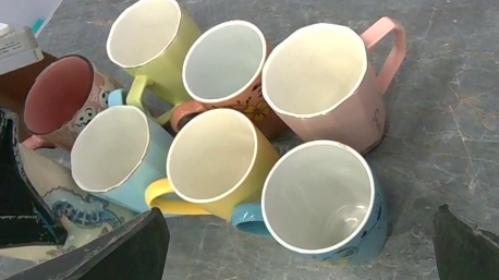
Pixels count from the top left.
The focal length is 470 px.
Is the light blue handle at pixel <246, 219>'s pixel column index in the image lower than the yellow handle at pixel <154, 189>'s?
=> No
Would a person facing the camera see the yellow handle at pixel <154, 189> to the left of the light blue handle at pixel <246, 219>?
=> No
